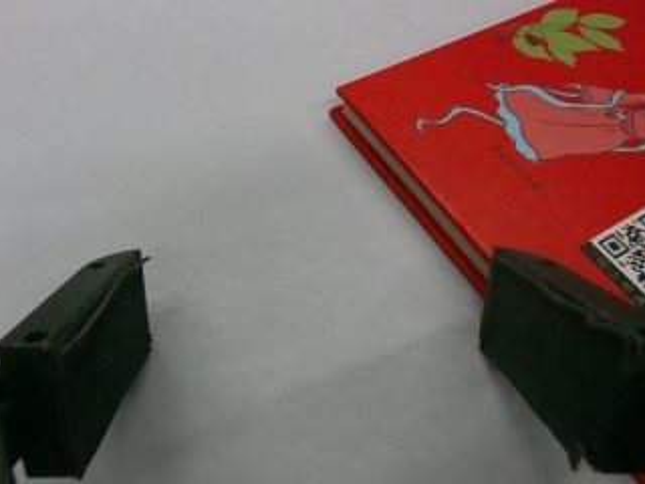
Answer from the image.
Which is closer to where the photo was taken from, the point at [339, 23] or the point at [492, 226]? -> point at [492, 226]
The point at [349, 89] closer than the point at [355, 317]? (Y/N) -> N
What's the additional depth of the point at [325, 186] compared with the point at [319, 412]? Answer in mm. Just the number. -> 29
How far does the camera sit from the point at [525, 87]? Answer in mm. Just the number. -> 131
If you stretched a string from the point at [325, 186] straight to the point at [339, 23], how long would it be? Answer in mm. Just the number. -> 73
